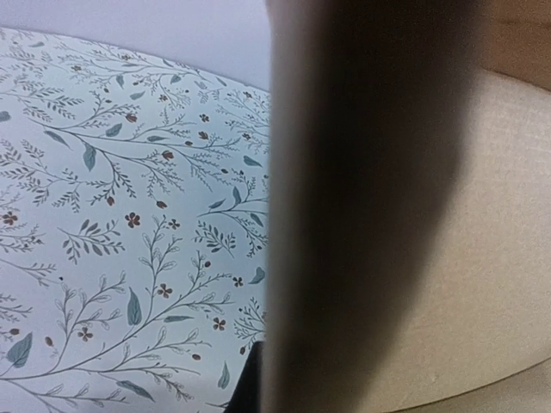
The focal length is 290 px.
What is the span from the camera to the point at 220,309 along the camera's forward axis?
0.281m

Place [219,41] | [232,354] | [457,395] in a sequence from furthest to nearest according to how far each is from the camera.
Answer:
1. [219,41]
2. [232,354]
3. [457,395]

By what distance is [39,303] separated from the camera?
18.0 cm

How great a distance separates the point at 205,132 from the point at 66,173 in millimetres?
207

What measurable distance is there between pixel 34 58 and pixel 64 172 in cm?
21.7

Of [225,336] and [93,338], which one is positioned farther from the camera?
[225,336]

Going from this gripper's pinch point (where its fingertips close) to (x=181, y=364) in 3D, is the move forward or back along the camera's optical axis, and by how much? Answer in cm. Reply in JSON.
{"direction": "forward", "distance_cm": 13.4}

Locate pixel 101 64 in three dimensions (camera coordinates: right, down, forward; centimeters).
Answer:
(-25.9, -20.8, 35.9)

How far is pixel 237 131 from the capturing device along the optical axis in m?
0.454

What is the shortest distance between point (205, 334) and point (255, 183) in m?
0.221

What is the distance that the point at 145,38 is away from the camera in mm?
410

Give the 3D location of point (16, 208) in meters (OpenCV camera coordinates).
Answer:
(-0.240, 0.006, 0.203)

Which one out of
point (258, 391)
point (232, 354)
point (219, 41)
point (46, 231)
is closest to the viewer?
point (258, 391)

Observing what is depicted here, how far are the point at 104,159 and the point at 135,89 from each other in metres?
0.145

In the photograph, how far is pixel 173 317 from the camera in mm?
247

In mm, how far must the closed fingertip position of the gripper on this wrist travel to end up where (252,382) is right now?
26

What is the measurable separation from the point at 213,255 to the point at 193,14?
1.250ft

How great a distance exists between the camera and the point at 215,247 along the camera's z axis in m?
0.318

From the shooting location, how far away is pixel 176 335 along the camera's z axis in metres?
0.239

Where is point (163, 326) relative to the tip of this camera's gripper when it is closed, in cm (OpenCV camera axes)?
(-9.9, 5.9, 14.4)

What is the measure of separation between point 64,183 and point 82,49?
25.7cm

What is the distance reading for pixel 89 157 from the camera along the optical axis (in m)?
0.280

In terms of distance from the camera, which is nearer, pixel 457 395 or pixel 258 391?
pixel 258 391

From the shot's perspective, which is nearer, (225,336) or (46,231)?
(46,231)

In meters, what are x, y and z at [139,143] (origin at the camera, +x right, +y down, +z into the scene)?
(-0.164, -0.073, 0.330)

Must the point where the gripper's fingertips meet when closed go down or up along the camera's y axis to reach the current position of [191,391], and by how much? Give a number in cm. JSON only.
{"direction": "down", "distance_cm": 11.4}

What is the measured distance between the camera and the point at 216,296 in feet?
0.937
